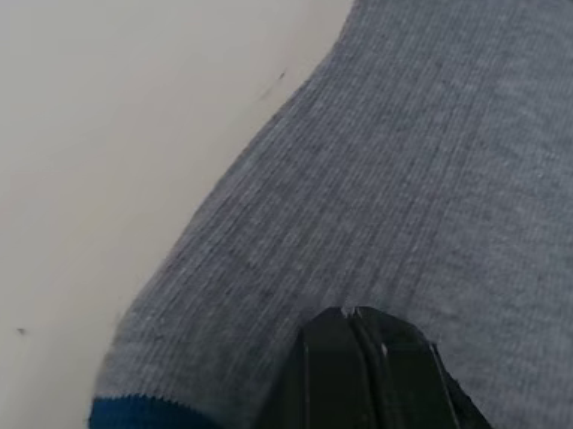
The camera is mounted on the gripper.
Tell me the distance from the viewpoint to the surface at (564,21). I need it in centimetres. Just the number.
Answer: 13.4
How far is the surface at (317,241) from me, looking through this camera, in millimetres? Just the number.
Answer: 101
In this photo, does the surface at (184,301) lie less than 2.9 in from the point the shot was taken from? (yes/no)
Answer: no
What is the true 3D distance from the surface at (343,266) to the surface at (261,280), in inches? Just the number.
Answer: 0.6
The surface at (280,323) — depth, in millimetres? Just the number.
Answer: 93
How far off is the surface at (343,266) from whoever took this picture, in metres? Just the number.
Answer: 0.099
